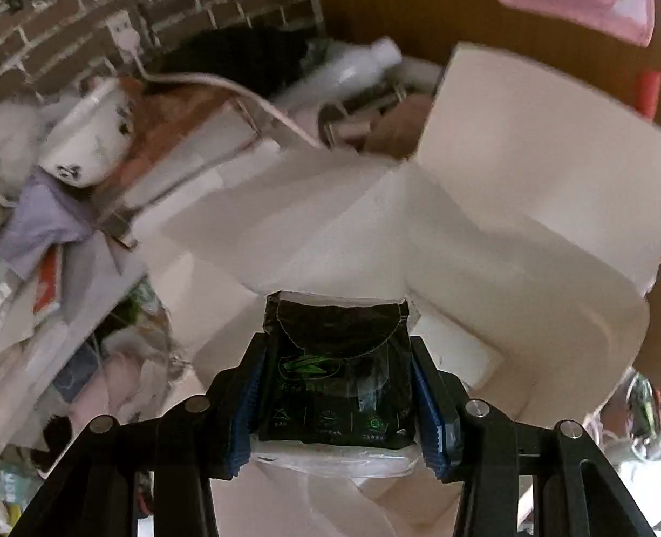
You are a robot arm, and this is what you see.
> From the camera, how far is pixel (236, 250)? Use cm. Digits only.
15.9
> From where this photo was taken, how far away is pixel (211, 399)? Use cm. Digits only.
8.4
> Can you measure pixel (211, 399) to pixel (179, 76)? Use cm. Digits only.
34.1
